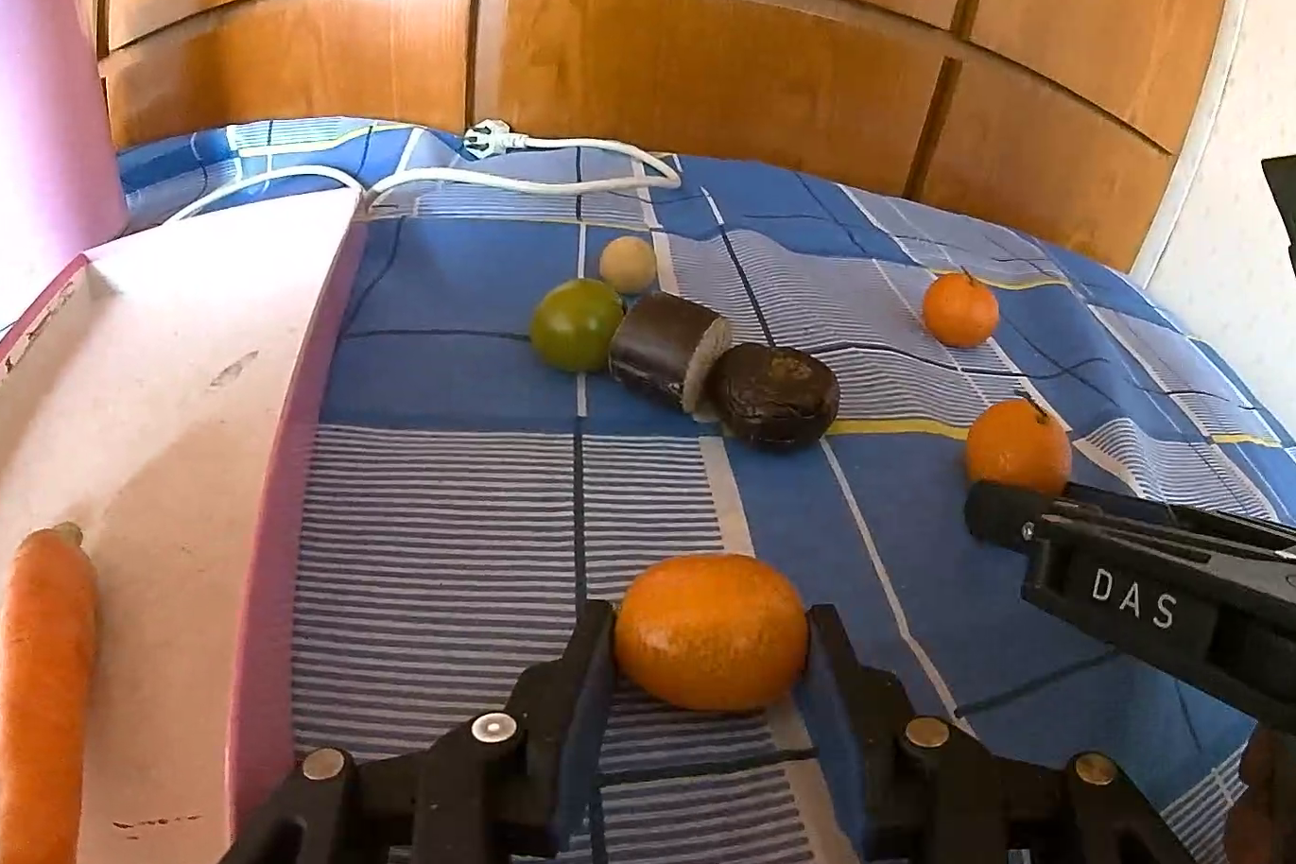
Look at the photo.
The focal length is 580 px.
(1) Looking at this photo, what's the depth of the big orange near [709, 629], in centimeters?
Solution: 10.4 centimeters.
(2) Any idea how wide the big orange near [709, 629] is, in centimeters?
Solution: 3.7 centimeters.
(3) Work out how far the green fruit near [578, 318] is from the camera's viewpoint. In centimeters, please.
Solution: 18.1 centimeters.
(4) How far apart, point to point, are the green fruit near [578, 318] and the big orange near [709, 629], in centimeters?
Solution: 11.8 centimeters.
